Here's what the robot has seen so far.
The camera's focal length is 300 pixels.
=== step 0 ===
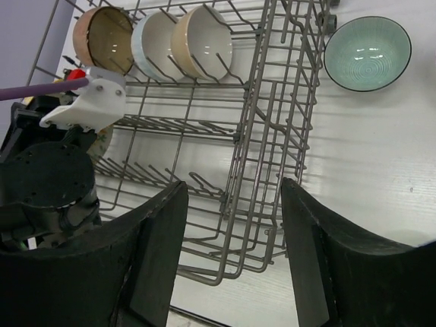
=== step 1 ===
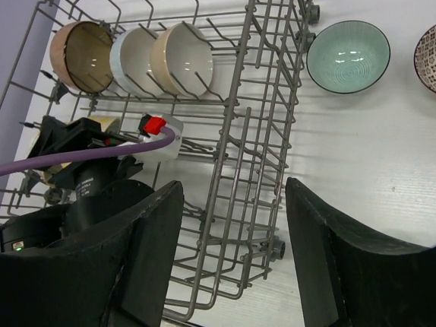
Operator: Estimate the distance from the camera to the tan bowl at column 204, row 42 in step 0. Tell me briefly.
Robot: 48.6 centimetres from the camera.
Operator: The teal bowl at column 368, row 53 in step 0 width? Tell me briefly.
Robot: I'd estimate 11.4 centimetres.
